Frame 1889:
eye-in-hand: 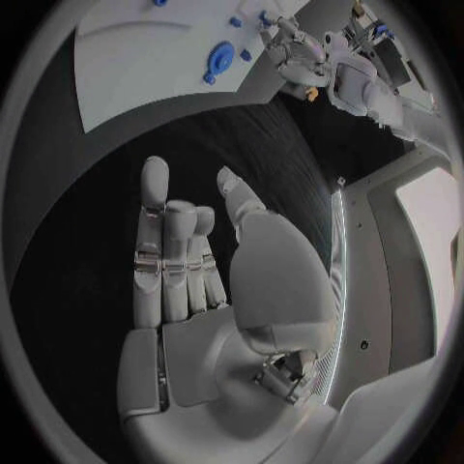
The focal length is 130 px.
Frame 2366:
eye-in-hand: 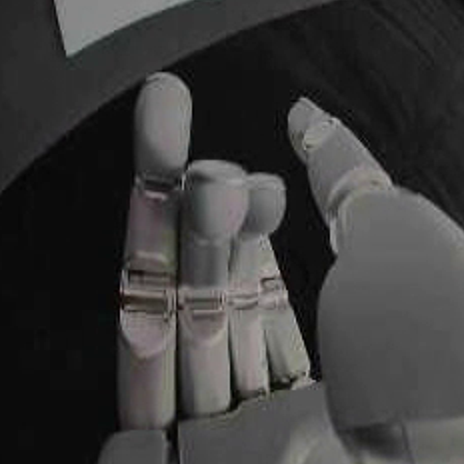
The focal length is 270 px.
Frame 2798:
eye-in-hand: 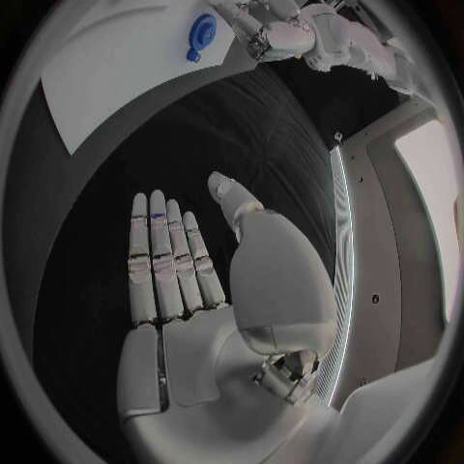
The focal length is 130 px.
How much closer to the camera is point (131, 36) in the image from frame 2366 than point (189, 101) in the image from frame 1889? 1.3 inches
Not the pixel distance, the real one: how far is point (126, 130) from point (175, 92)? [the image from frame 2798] about 5.4 inches
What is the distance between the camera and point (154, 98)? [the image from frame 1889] about 6.2 inches
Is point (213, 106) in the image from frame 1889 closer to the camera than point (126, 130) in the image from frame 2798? no
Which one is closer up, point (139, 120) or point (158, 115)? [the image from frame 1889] point (139, 120)
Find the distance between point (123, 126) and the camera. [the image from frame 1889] about 6.3 inches
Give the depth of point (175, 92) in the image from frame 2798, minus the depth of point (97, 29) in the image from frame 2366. 2.1 inches
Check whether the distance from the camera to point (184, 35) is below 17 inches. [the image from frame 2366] yes
